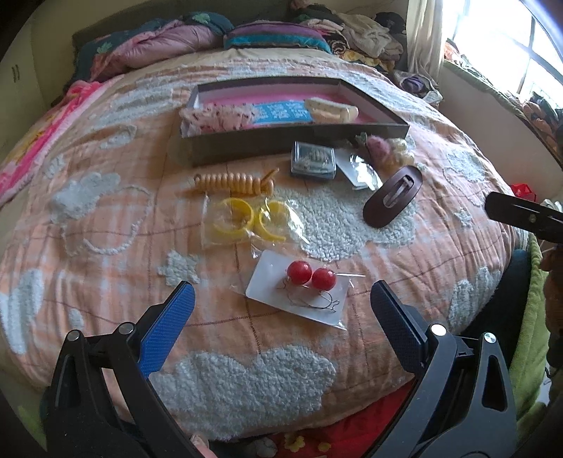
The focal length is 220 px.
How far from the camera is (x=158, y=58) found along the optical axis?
0.803 meters

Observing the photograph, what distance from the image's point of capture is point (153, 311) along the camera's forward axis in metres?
0.075

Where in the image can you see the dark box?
(299,142)

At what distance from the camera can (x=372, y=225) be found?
7.65 inches

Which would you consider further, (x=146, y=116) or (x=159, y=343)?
(x=146, y=116)

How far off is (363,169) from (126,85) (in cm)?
76.4

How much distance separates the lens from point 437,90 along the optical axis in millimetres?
1166

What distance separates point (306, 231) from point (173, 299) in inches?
4.84

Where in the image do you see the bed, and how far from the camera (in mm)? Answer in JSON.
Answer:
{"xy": [105, 254], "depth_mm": 149}

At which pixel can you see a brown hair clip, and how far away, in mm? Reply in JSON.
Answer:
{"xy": [393, 196], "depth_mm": 197}

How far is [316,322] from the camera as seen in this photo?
14.3 cm

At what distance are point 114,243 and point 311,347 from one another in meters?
0.190

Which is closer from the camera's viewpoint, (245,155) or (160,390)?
(160,390)

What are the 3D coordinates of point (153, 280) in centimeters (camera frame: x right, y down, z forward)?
(-10.1, 4.4, 14.6)

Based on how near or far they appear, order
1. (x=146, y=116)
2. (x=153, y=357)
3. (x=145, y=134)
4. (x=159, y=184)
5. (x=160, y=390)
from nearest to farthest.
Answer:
(x=153, y=357)
(x=160, y=390)
(x=159, y=184)
(x=145, y=134)
(x=146, y=116)

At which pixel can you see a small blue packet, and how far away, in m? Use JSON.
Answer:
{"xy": [312, 160], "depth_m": 0.208}

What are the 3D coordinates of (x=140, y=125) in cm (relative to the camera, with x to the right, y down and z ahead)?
(-23.6, -16.5, 28.0)

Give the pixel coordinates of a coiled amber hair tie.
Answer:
(233,181)

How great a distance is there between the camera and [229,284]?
0.499ft

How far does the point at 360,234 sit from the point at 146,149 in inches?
11.18

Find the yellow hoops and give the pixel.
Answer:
[246,220]

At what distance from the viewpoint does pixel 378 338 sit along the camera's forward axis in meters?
0.141

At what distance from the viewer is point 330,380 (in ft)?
0.423
